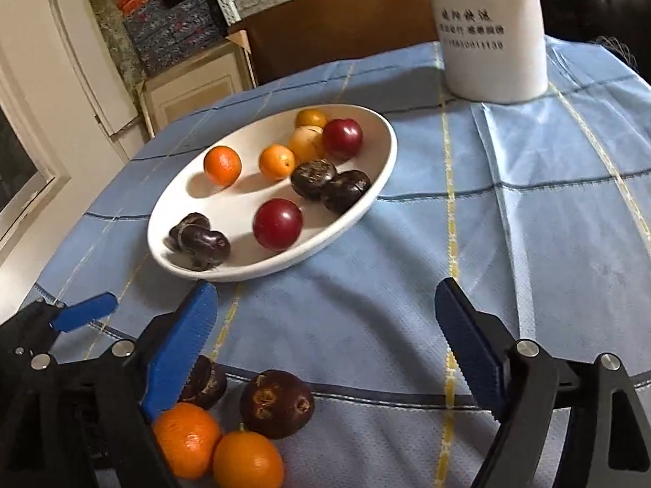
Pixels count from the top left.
Judged by distance to the camera, the dark fruit @ [277, 403] versus the white oval plate @ [230, 209] is closer.
the small red fruit @ [277, 224] is the destination; in depth from the camera, the dark fruit @ [277, 403] goes farther
Toward the dark fruit @ [277, 403], the small red fruit @ [277, 224] must move in the image in this vertical direction: down.
the on-screen vertical direction for getting the white oval plate @ [230, 209] to the dark fruit @ [277, 403] is down
